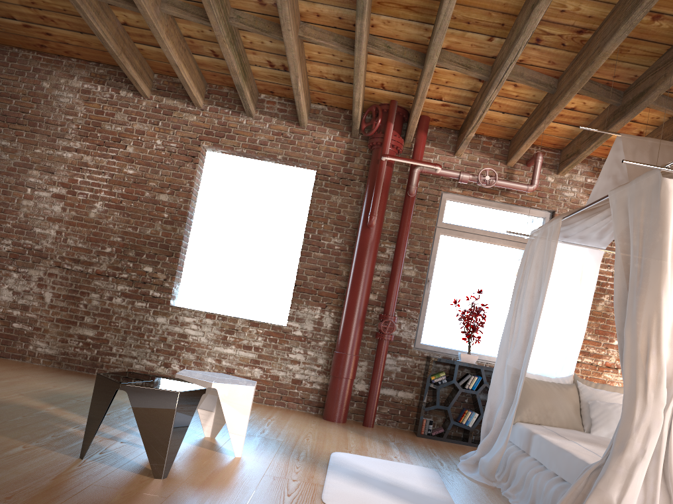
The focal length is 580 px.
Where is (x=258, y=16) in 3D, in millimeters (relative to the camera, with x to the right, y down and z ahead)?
(-662, -1985, 5184)

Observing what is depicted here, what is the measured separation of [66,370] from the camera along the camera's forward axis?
6.31 m

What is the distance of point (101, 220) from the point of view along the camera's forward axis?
6.58m

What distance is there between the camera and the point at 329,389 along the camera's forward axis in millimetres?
6036

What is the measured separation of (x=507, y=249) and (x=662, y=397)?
383 cm

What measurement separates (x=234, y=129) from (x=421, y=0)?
2844 millimetres

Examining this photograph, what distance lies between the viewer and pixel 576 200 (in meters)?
6.49

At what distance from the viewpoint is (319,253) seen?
6.48 metres

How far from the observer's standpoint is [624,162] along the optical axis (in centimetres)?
295

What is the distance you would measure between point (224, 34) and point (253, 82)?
1.28 metres

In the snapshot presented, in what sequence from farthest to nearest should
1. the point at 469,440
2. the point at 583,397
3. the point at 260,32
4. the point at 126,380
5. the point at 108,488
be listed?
the point at 469,440, the point at 260,32, the point at 583,397, the point at 126,380, the point at 108,488

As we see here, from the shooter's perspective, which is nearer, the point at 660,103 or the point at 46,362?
the point at 660,103

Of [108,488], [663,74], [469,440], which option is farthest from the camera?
[469,440]

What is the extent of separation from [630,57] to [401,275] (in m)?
2.99

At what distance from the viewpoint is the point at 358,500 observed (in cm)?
331

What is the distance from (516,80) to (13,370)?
5.40 metres

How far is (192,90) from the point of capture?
629 cm

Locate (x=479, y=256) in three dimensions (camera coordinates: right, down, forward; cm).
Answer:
(161, 5, 653)

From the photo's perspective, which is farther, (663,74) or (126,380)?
(663,74)

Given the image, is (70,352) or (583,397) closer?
(583,397)

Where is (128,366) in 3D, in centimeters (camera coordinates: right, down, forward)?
(-225, 124, 636)

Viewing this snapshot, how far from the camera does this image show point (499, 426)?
4.64 metres

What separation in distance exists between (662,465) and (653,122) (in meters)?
3.85
